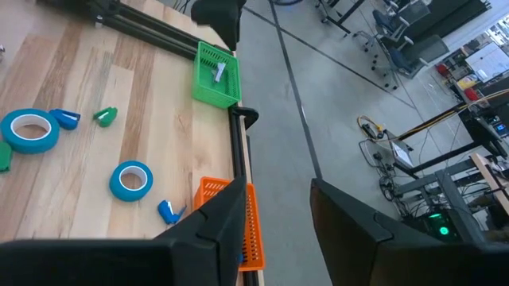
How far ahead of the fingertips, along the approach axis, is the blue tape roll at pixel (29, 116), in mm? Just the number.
260

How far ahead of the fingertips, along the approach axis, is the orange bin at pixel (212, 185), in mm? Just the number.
317

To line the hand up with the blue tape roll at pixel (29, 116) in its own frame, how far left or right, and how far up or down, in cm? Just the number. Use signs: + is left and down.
33.4, 3.6

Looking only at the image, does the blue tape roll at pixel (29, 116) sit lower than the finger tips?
No.

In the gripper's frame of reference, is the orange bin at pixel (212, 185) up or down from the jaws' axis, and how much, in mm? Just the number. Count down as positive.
180

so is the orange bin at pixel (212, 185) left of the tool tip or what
Yes.

